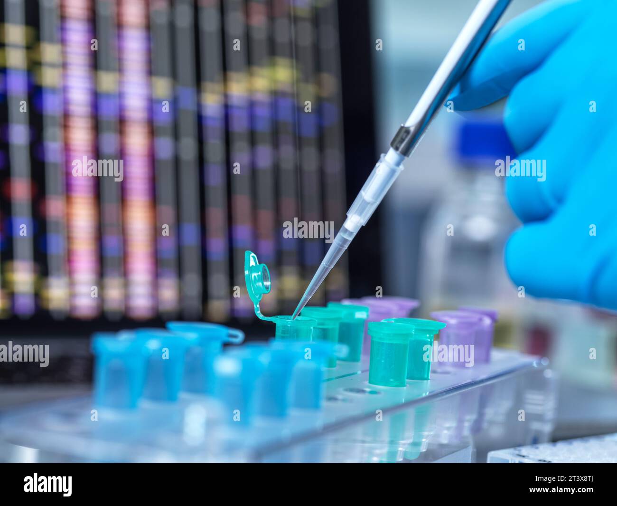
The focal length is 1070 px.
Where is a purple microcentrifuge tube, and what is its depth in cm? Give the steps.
Pixel: (396, 303)
Edges: (361, 298), (416, 307)
Span in pixels = sqrt((416 - 361)^2 + (307 - 298)^2) = 56 px
Actual span: about 1.7 cm
Distance = focal length * actual span / span in pixels = 1070 * 1.7 / 56 = 32.5 cm
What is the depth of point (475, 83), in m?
0.306
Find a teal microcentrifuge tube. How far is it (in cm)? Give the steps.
Pixel: (264, 287)
Edges: (244, 251), (301, 340)
Span in pixels = sqrt((301 - 244)^2 + (340 - 251)^2) = 106 px
Actual span: about 2.9 cm
Distance = focal length * actual span / span in pixels = 1070 * 2.9 / 106 = 29.3 cm
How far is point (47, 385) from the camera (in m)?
0.436
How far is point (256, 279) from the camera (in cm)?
29.0
